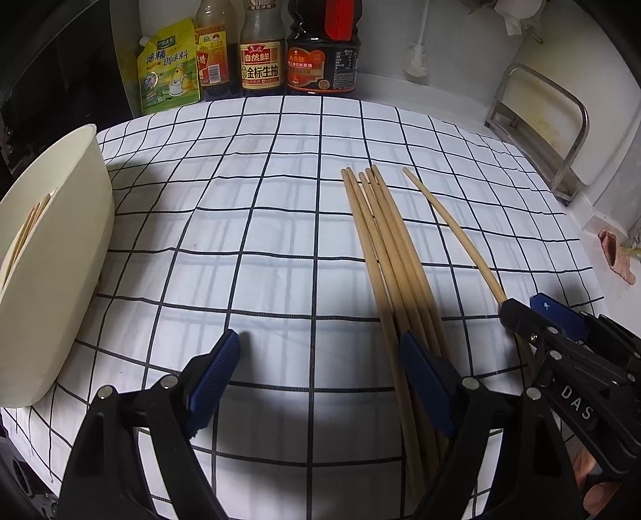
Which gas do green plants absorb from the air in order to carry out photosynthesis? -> Green plants absorb carbon dioxide from the air for photosynthesis.
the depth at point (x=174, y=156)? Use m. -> Roughly 0.211 meters
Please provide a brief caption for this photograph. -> Robotic grippers working with wooden chopsticks on a table
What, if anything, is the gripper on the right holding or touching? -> The gripper on the right appears to be holding a single wooden chopstick.
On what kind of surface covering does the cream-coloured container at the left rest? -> A white cloth with dark grid lines
